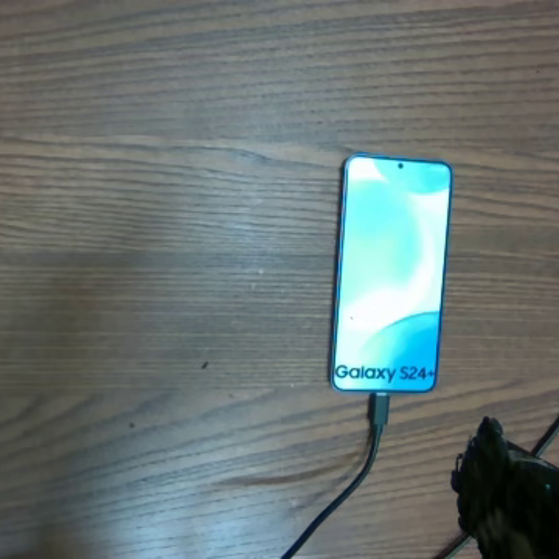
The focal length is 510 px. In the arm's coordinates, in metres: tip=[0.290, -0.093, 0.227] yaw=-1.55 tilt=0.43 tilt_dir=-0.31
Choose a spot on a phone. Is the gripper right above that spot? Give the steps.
Phone: at (395, 188)
Going straight down, the gripper lands at: (177, 314)
Error right in the image ≈ 0.142 m
Error up in the image ≈ 0.084 m
Image right, in the arm's axes = (cos(yaw), sin(yaw)) = (cos(-1.55), sin(-1.55)) = (0.021, -1.000)
Image up, in the arm's axes = (-sin(yaw), cos(yaw)) = (1.000, 0.021)
Move = error right * image right + error up * image up = 0.142 * (0.021, -1.000) + 0.084 * (1.000, 0.021) = (0.087, -0.140) m
Goal = tip + move = (0.290, -0.093) + (0.087, -0.140) = (0.377, -0.233) m
Distance to move = sqrt(0.087^2 + (-0.140)^2) = 0.165 m
Lined up (within 0.02 m)? 0.165 >= 0.02, so no
